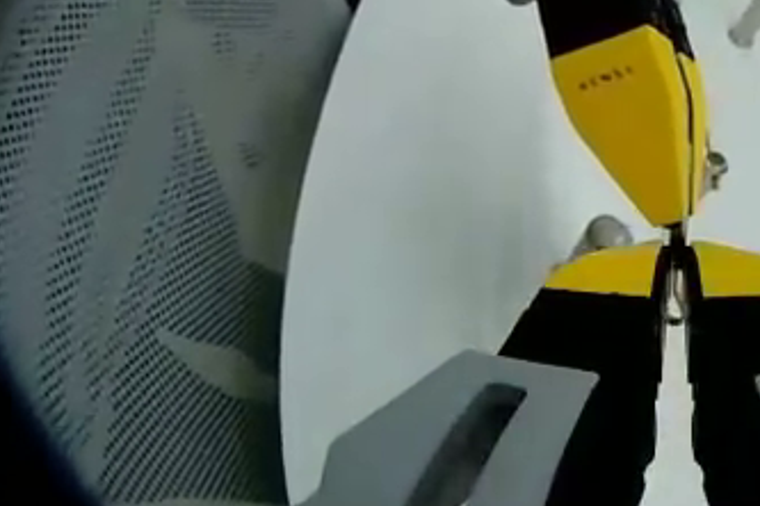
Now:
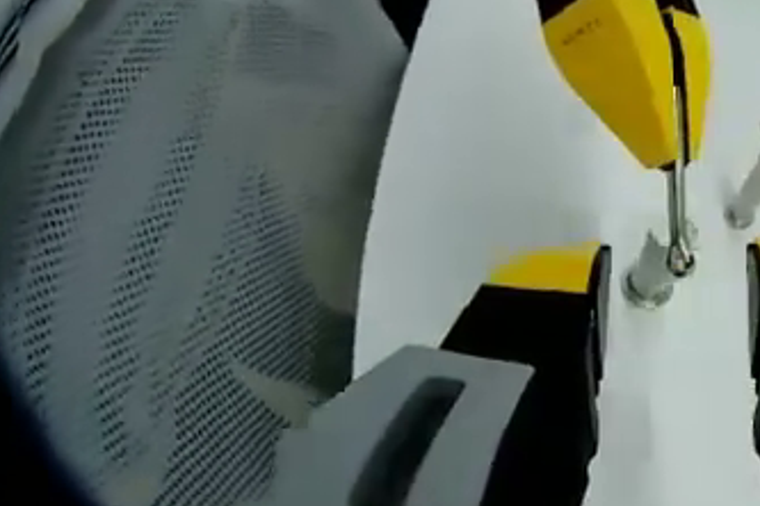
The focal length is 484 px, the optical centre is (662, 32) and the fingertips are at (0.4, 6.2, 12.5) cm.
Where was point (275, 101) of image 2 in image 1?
[214, 54]
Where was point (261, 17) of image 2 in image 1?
out of view
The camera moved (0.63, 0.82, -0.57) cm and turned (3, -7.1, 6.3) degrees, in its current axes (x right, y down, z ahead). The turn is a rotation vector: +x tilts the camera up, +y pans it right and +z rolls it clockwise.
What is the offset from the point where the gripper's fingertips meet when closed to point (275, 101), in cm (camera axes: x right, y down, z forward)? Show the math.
Same point in image 1: (214, 54)
Lens distortion: too large to triangulate
Depth ≈ 19.3 cm
Right of the camera ≈ -20.5 cm
Down from the camera ≈ 3.7 cm
Offset = (right, down, depth) − fingertips = (-20.5, 3.7, 19.3) − (0.4, 6.2, 12.5) = (-20.9, -2.5, 6.8) cm
Between the fingers? no
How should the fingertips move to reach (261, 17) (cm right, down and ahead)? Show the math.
Same point in image 1: out of view, so can't triangulate
Depth ≈ 18.9 cm
Right of the camera ≈ -21.1 cm
Down from the camera ≈ -0.8 cm
Offset = (right, down, depth) − fingertips = (-21.1, -0.8, 18.9) − (0.4, 6.2, 12.5) = (-21.5, -7.0, 6.4) cm
Between the fingers? no
